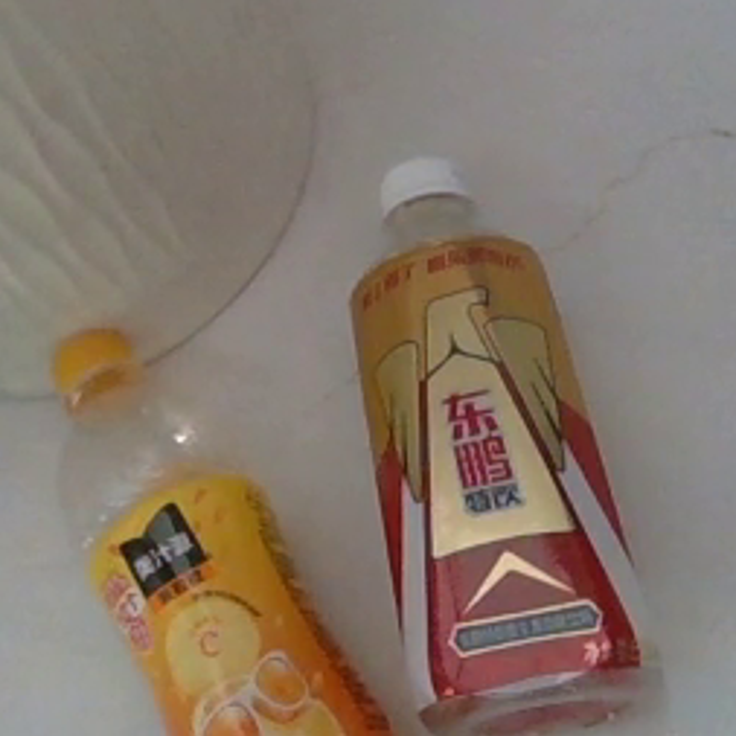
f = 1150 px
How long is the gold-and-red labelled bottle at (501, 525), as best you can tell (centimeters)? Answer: Probably 18 centimetres.
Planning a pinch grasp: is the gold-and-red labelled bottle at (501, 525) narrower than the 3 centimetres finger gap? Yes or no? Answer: No
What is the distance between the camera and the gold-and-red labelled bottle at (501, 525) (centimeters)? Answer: Approximately 31 centimetres.
